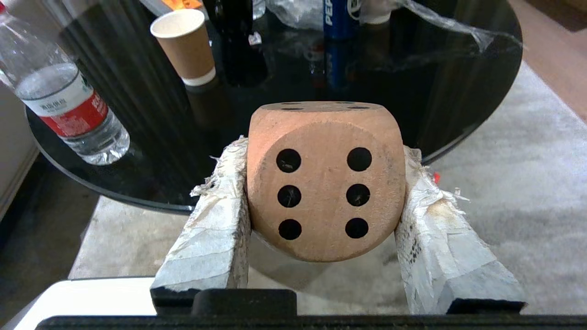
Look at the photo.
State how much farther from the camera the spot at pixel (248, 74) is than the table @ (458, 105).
90 mm
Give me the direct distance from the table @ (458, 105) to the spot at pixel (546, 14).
1373 mm
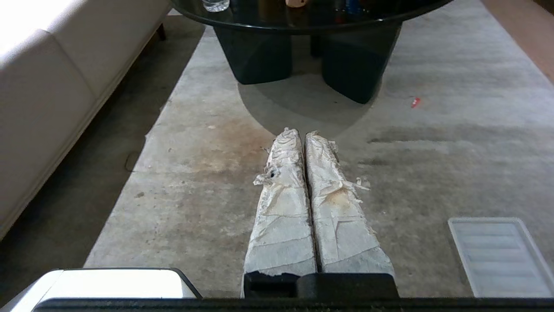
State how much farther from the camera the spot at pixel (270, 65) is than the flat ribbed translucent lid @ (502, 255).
459 mm
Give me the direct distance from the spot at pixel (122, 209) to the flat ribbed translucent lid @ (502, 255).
1051 mm
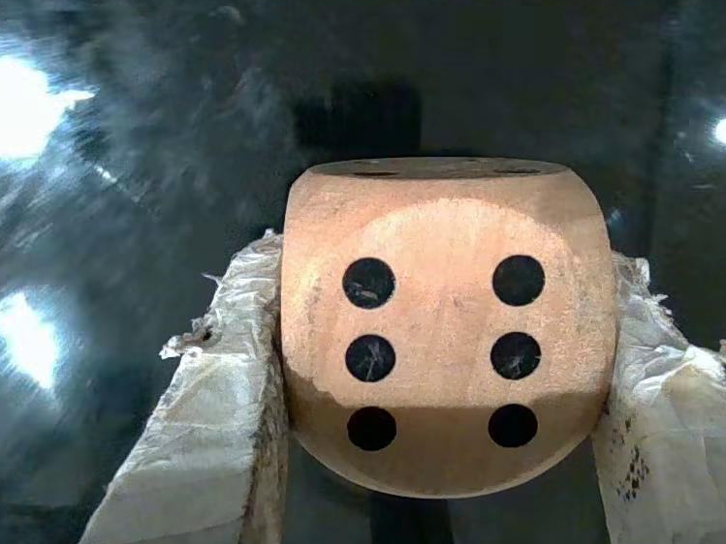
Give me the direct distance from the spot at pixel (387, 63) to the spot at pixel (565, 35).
45 mm
